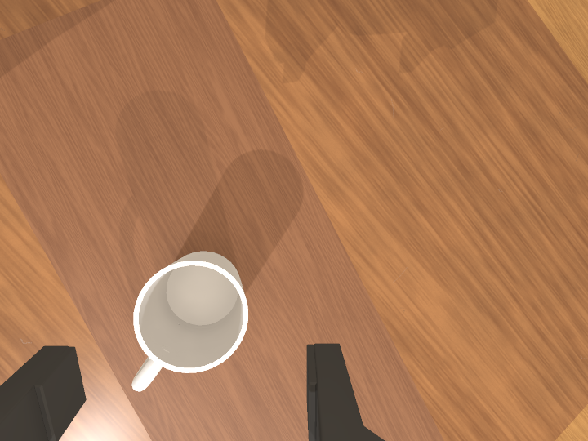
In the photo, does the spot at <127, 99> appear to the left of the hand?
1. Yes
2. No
1. Yes
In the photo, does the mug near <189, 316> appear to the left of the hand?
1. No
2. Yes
2. Yes
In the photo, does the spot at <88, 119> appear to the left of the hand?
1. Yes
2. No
1. Yes
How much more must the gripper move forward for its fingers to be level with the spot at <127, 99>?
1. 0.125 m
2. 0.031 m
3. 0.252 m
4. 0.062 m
3. 0.252 m
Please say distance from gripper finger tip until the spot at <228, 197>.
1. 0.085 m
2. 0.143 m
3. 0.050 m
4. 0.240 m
4. 0.240 m
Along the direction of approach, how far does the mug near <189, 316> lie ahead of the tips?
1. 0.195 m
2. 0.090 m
1. 0.195 m
